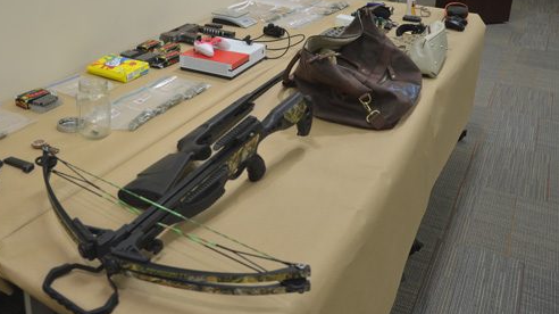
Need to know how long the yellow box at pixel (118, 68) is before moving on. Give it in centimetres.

20.4 cm.

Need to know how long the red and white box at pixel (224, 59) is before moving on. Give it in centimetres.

29.9 cm.

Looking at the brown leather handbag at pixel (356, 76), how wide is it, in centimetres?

40.0 cm.

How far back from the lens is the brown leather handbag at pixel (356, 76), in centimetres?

209.8 cm.

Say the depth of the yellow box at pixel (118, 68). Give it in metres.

2.363 m.

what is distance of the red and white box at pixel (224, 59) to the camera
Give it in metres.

2.390 m.

